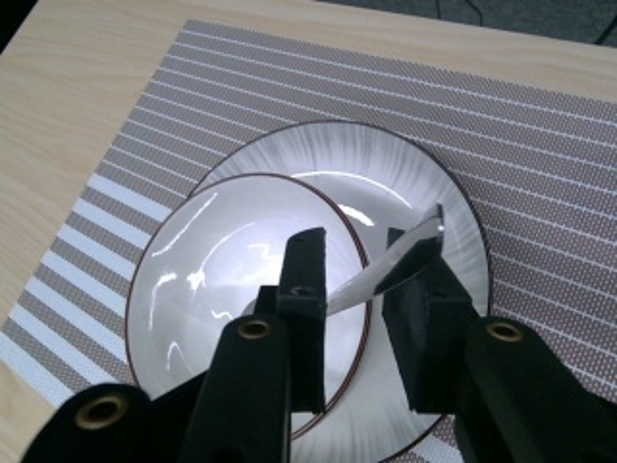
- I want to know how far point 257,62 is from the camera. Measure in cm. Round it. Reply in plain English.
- From where the picture was taken, point 257,62 is about 31 cm away.
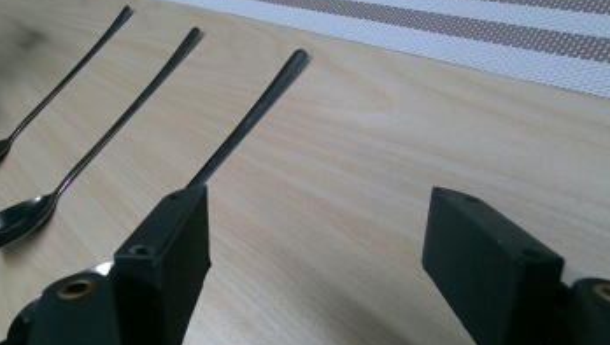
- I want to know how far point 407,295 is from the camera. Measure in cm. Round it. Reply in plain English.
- From where the picture was taken, point 407,295 is about 13 cm away.
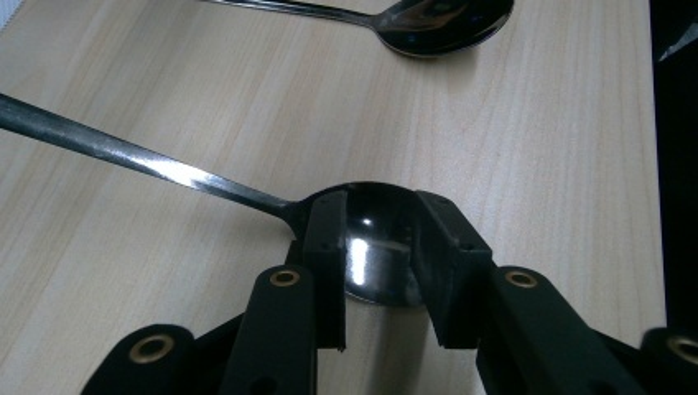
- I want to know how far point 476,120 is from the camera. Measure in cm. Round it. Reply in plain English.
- From where the picture was taken, point 476,120 is about 13 cm away.
